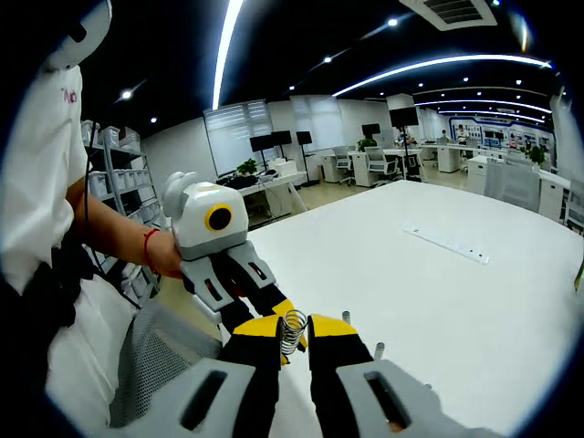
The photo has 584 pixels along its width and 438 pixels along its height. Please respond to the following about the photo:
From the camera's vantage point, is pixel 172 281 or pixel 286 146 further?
pixel 286 146

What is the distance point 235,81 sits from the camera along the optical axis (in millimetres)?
3111

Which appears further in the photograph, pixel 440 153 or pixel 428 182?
pixel 440 153

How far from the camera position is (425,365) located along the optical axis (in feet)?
0.570

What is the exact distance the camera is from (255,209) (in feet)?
10.707

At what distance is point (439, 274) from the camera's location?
1.087ft

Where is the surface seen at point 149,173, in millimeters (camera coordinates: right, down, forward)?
(-2538, -902, 2523)

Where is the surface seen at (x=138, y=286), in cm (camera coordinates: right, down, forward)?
(-162.5, 62.0, 141.1)

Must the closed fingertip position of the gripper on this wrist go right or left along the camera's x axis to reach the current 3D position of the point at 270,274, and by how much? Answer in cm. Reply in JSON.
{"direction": "left", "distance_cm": 3.0}

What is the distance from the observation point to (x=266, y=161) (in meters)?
4.643

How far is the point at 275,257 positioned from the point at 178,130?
4.771 metres

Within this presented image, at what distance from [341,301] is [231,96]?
16.642ft

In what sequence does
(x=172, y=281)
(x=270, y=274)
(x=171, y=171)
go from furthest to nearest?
(x=171, y=171), (x=172, y=281), (x=270, y=274)

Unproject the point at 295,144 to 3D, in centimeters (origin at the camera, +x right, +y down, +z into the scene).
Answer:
(-2.0, -214.2, 475.0)

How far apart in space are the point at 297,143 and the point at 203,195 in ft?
16.712

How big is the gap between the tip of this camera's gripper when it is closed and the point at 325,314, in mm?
239

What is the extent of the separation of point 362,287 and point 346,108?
6110mm

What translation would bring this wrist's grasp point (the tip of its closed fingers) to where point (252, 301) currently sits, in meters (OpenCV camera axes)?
(-0.047, 0.014, 0.052)

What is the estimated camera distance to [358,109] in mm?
5117

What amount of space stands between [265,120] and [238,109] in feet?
2.509

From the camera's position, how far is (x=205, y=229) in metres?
0.162

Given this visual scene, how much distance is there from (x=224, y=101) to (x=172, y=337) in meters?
5.097

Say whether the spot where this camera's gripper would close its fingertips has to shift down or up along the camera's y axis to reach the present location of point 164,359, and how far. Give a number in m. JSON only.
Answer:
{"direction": "down", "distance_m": 0.138}

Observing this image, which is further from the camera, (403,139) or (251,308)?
(403,139)

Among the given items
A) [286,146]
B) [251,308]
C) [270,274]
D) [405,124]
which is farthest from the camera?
[286,146]

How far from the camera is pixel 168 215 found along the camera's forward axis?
158 mm

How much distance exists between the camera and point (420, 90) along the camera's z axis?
12.598 ft
